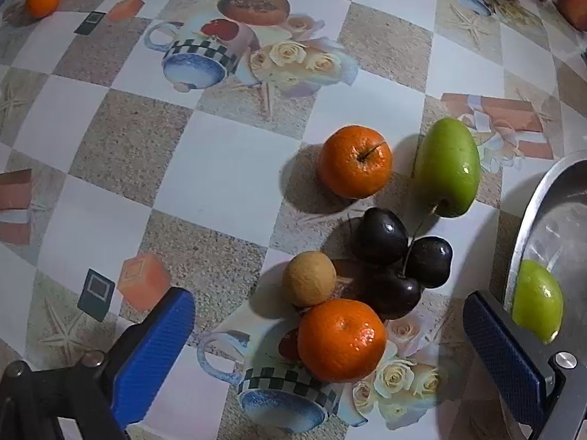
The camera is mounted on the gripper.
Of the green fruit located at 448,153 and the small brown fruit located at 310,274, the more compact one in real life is the small brown fruit.
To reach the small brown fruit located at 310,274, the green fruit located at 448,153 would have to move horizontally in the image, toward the left.
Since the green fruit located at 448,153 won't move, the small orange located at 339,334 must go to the right in the image to meet it.
